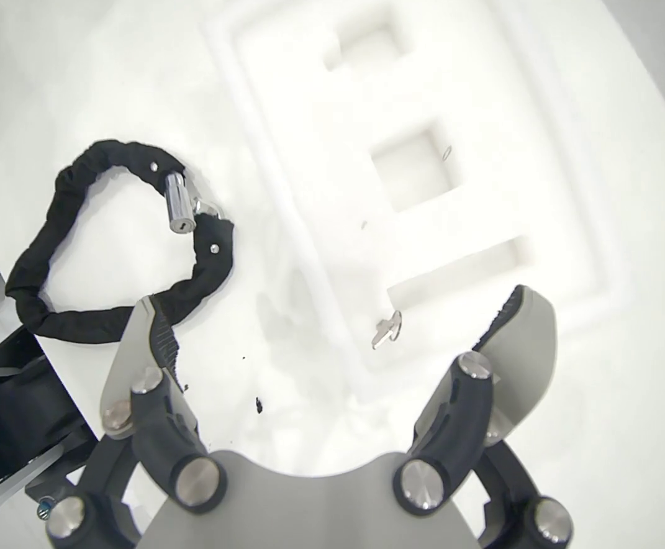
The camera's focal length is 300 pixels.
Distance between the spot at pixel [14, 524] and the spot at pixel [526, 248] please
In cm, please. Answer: Approx. 207.3 cm
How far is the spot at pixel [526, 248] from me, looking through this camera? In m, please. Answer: Approx. 0.211 m
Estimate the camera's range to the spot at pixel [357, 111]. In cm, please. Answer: Approx. 21.2 cm
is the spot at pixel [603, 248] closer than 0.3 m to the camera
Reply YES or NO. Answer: YES
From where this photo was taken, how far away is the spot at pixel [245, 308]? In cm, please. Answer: Approx. 26.7 cm
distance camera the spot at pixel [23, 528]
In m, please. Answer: Approx. 1.066 m
